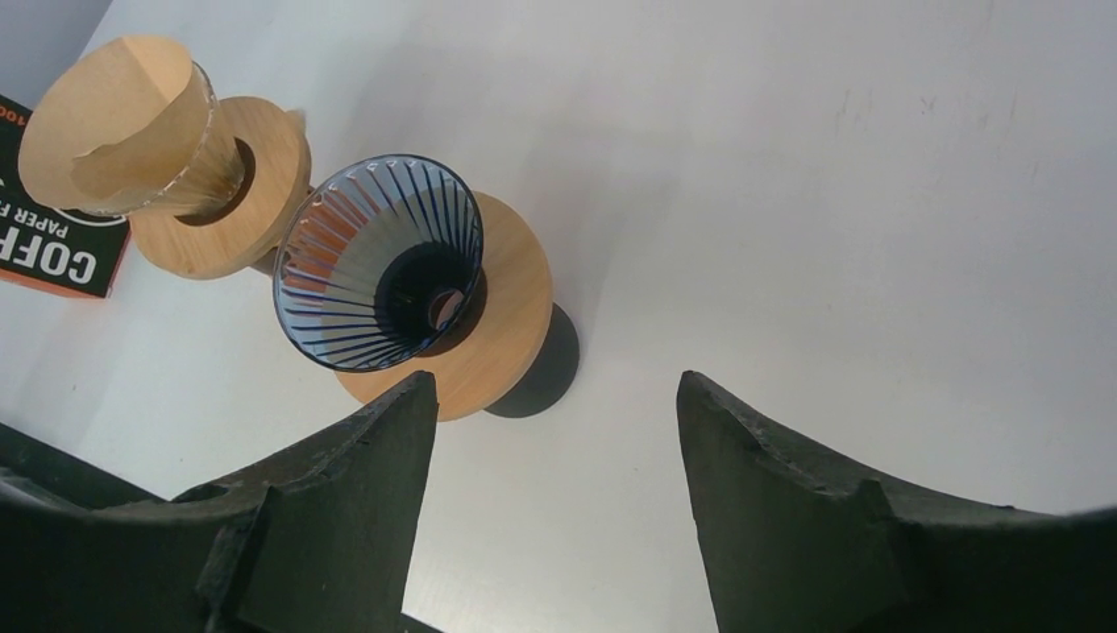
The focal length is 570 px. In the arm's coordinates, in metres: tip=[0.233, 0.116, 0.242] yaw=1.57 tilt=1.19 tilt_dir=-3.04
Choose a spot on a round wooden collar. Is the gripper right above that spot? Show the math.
Round wooden collar: pixel (478, 369)
Spot straight below the gripper: (644, 442)
Gap right in the picture ≈ -0.062 m
Gap up in the picture ≈ 0.024 m
Picture right, in the arm's axes = (cos(yaw), sin(yaw)) = (cos(1.57), sin(1.57)) = (0.001, 1.000)
Picture up, in the arm's axes = (-sin(yaw), cos(yaw)) = (-1.000, 0.001)
Move = gap right * picture right + gap up * picture up = -0.062 * (0.001, 1.000) + 0.024 * (-1.000, 0.001) = (-0.024, -0.062) m
New position = tip + move = (0.233, 0.116) + (-0.024, -0.062) = (0.209, 0.054) m
Distance to move = sqrt((-0.024)^2 + (-0.062)^2) = 0.066 m
Lined up (within 0.02 m)? 0.066 >= 0.02, so no
